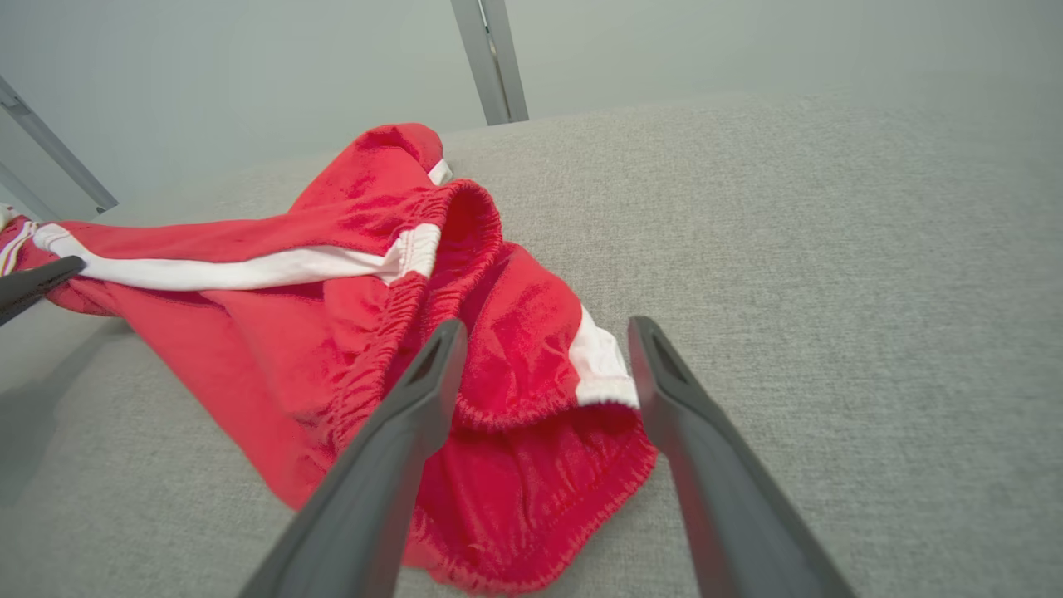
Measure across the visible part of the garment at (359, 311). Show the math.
Real size ≈ 15.0 cm
Edges: (242, 448), (471, 182)
Size in pixels = √((471 − 242)² + (448 − 182)²) = 351 px
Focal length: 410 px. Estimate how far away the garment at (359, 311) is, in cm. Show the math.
Depth = focal length × real size ÷ size in pixels = 410 × 15.0 ÷ 351 = 17.5 cm
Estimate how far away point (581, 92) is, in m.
0.65
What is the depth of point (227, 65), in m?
0.69
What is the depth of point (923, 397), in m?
0.13
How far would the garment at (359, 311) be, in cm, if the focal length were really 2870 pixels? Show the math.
Depth = focal length × real size ÷ size in pixels = 2870 × 15.0 ÷ 351 = 122.6 cm
